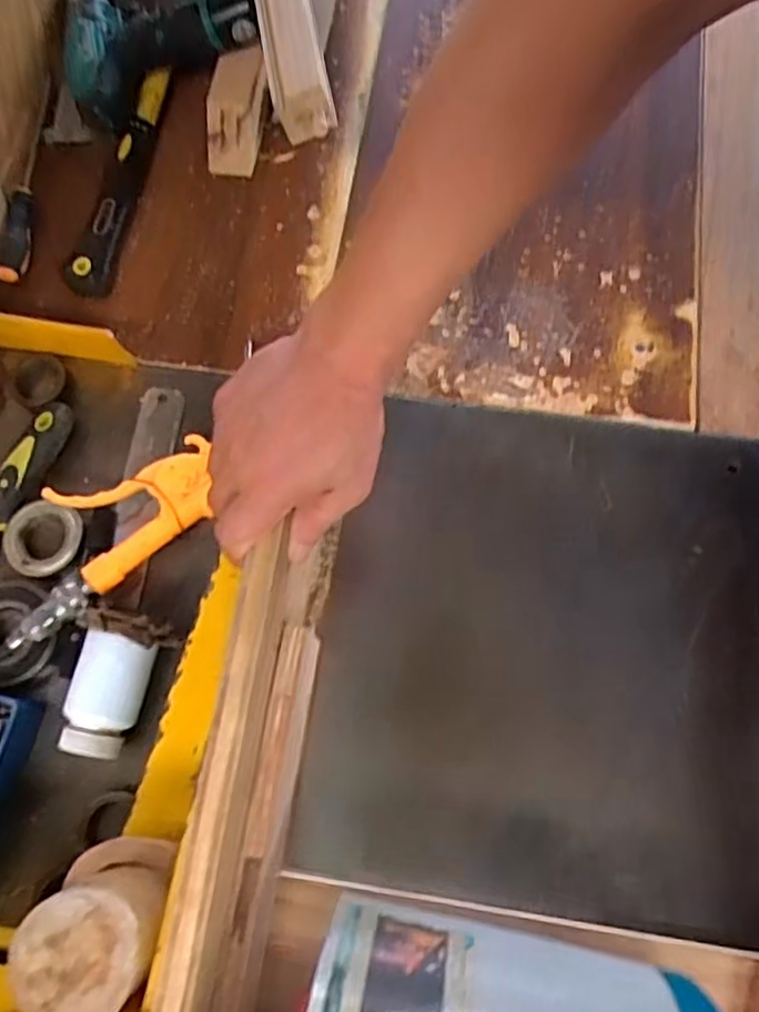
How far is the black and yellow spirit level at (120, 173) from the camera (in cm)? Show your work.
Endpoints: (155, 70), (82, 296)
Physical size ≈ 21.4 cm
Size in the image = √((155 - 82)² + (296 - 70)²) = 237 px
Focal length ≈ 710 px
Depth = focal length · physical size / size in the image = 710 · 21.4 / 237 = 64.1 cm
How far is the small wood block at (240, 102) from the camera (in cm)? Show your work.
Endpoints: (241, 49), (230, 177)
Physical size ≈ 11.7 cm
Size in the image = √((241 - 230)² + (177 - 49)²) = 128 px
Depth = focal length · physical size / size in the image = 710 · 11.7 / 128 = 64.9 cm
